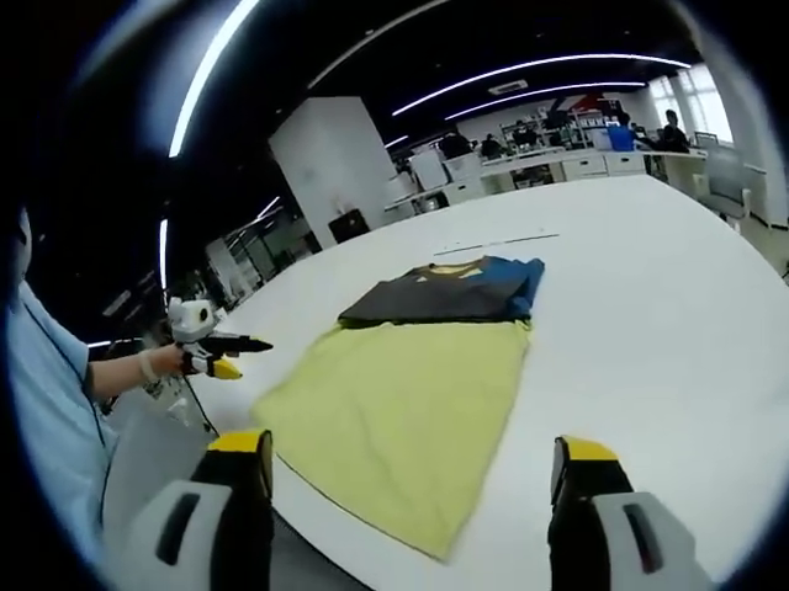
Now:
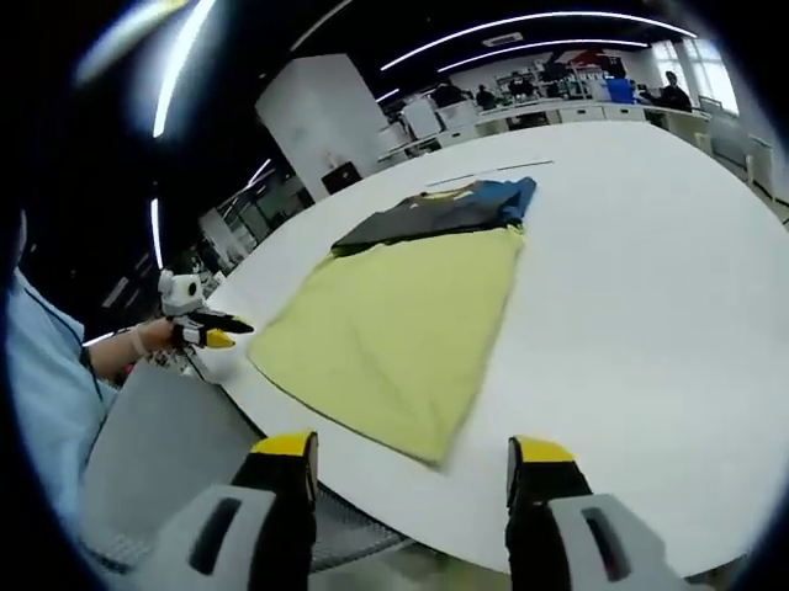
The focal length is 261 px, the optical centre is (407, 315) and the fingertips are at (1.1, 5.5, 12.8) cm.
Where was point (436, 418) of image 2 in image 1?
[440, 520]
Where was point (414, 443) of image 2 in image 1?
[421, 539]
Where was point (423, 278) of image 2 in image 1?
[430, 373]
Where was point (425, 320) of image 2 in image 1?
[432, 421]
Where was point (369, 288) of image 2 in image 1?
[376, 374]
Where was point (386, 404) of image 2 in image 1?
[394, 500]
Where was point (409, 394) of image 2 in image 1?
[416, 495]
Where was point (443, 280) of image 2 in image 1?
[450, 378]
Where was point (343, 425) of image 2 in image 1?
[350, 512]
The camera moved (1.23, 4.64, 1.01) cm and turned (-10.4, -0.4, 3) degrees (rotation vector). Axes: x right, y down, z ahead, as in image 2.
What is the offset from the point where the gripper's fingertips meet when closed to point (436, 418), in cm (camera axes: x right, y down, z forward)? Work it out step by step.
Same point in image 1: (440, 520)
Lens distortion: too large to triangulate
Estimated depth ~ 14.7 cm
Right of the camera ~ 1.8 cm
Down from the camera ~ 6.2 cm
Offset = (right, down, depth) - fingertips = (1.8, 6.2, 14.7) - (1.1, 5.5, 12.8) = (0.7, 0.7, 1.9) cm
If I closed now, would that point be between the fingertips? no
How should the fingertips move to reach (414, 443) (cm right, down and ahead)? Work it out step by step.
Same point in image 1: (421, 539)
Lens distortion: too large to triangulate
Estimated depth ~ 14.1 cm
Right of the camera ~ 0.5 cm
Down from the camera ~ 7.6 cm
Offset = (right, down, depth) - fingertips = (0.5, 7.6, 14.1) - (1.1, 5.5, 12.8) = (-0.6, 2.1, 1.3) cm
If I closed now, would that point be between the fingertips? no
